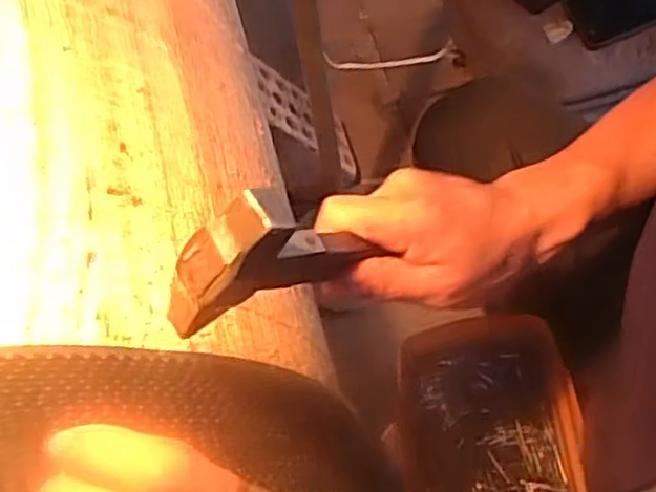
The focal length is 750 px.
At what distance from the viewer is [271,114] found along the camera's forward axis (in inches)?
36.29

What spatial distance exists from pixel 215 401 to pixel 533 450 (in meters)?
0.26

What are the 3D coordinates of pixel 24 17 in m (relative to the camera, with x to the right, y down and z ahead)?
(-0.160, -0.121, 0.423)

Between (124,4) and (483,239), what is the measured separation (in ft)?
0.87

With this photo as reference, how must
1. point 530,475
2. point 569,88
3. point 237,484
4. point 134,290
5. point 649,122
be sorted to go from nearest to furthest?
point 237,484 → point 134,290 → point 649,122 → point 530,475 → point 569,88

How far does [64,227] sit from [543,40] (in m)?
0.67

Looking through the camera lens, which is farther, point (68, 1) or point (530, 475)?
point (530, 475)

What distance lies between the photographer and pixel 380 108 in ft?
3.76

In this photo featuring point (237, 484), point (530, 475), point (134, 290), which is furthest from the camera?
point (530, 475)

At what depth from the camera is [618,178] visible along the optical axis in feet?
1.37

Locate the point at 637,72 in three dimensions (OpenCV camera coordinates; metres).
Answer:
(0.358, -0.199, 0.855)

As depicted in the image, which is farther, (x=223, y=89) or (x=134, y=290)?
(x=223, y=89)

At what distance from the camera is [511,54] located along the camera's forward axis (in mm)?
876

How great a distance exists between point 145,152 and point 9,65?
0.08 m

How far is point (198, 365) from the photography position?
0.37 meters

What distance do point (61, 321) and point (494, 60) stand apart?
26.85 inches

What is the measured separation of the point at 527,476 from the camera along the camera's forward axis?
0.51m

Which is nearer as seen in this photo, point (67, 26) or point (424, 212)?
point (424, 212)

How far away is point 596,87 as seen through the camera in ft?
2.82

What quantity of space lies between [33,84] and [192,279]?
0.520 feet

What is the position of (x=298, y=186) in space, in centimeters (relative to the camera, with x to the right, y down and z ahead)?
(-3.7, -7.8, 100.9)

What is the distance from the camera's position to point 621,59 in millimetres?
858

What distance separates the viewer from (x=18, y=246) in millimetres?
349
